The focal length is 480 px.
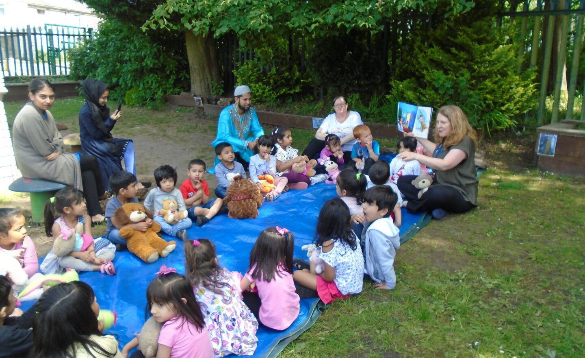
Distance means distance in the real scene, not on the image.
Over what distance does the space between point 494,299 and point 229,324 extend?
6.46 feet

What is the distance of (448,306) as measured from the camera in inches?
136

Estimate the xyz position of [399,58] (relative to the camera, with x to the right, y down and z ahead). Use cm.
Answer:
(195, -219, 873)

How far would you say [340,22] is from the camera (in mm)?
6000

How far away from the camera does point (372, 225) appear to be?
11.9ft

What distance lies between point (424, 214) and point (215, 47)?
8.13 metres

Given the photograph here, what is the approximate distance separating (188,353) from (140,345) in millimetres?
291

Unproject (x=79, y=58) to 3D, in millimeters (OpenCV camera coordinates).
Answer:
(-6067, -3436, 13695)

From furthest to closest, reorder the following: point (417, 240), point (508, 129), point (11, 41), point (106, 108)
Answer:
point (11, 41)
point (508, 129)
point (106, 108)
point (417, 240)

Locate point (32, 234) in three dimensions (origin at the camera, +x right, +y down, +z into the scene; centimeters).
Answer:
(-263, 56, 486)

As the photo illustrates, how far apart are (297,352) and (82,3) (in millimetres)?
10506

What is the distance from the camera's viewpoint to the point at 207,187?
213 inches

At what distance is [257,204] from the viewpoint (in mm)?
5207

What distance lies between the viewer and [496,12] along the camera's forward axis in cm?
735

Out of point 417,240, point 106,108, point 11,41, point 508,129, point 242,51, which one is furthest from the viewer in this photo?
point 11,41

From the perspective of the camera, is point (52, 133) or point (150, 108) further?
point (150, 108)

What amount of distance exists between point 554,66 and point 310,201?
17.9 feet

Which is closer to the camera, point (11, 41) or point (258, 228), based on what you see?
point (258, 228)

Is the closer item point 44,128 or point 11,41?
point 44,128

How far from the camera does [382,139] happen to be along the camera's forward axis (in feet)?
27.0

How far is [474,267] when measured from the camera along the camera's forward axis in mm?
4020

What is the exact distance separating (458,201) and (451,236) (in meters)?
0.51

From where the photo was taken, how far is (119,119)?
34.7 ft
